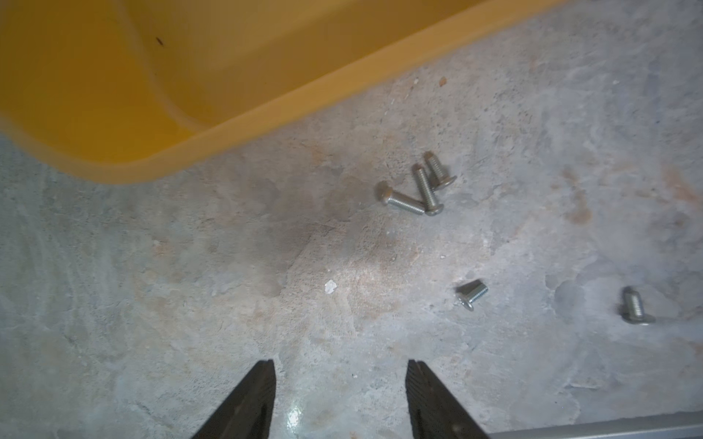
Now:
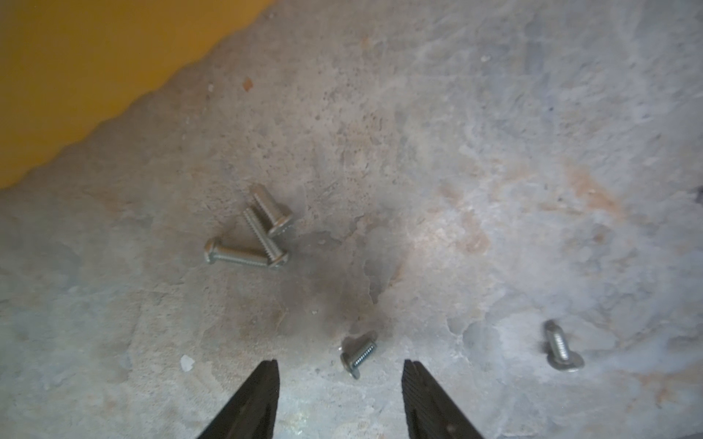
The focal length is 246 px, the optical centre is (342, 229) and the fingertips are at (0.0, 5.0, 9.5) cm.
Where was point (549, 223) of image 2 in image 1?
[641, 207]
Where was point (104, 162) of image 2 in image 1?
[322, 124]
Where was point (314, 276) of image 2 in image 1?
[450, 227]
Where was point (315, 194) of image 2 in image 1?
[469, 164]
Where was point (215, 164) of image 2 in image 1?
[402, 135]
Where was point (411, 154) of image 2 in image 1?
[547, 143]
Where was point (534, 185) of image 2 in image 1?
[635, 176]
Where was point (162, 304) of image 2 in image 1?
[327, 236]
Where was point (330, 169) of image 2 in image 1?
[485, 147]
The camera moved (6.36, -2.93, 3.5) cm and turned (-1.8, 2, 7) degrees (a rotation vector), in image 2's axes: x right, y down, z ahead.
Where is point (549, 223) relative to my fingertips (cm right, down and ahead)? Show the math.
In image 1: (641, 207)
Lens distortion: small
With the camera's turn undone = (641, 207) rotated by (1.8, -2, -7) degrees = (617, 166)
Parallax in x = 617 - 549 = 68 px
Pixels from centre = 617 - 342 = 275 px
Depth = (focal length * move right - pixels from centre * move ahead) / parallax = (246 * 6.36 - 275 * 3.5) / 68 = (1564.56 - 962.5) / 68 = 602.06 / 68 = 8.9 cm
Right of the camera = (x - centre x) * depth / focal length = (549 - 342) * 8.9 / 246 = 7.5 cm
Down from the camera = (y - centre y) * depth / focal length = (223 - 229) * 8.9 / 246 = -0.2 cm
Offset = (right, down, depth) - fingertips = (7.5, -0.2, 8.9) - (0.0, 5.0, 9.5) = (7.5, -5.2, -0.6) cm
Between the fingers? no
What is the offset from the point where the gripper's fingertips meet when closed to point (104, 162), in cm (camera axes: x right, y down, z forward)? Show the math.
In image 1: (322, 124)
Lens distortion: small
With the camera's turn undone = (322, 124) rotated by (1.8, -2, -7) degrees = (300, 118)
Parallax in x = 300 - 104 = 196 px
Pixels from centre = 300 - 342 = -42 px
Depth = (focal length * move right - pixels from centre * move ahead) / parallax = (246 * 6.36 - (-42) * 3.5) / 196 = (1564.56 - (-147)) / 196 = 1711.56 / 196 = 8.7 cm
Right of the camera = (x - centre x) * depth / focal length = (104 - 342) * 8.7 / 246 = -8.4 cm
Down from the camera = (y - centre y) * depth / focal length = (162 - 229) * 8.7 / 246 = -2.4 cm
Offset = (right, down, depth) - fingertips = (-8.4, -2.4, 8.7) - (0.0, 5.0, 9.5) = (-8.4, -7.4, -0.8) cm
Between the fingers? no
